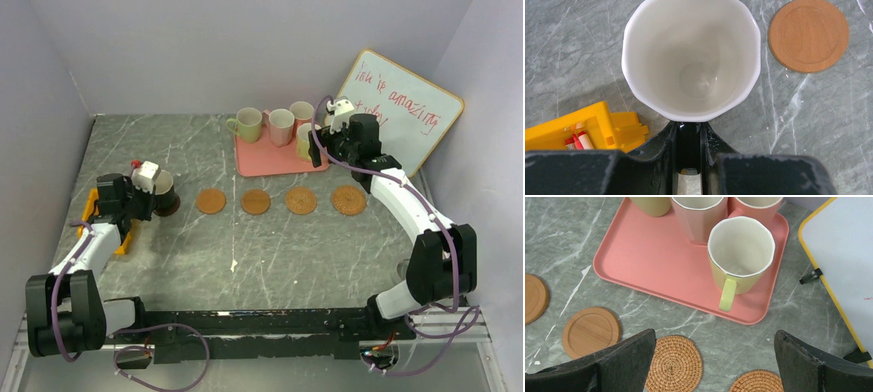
> Am I to the right of the pale green cup at <740, 248>, meaning I should slide left?
nope
> Depth reading at the pale green cup at <740, 248>?
31.2 cm
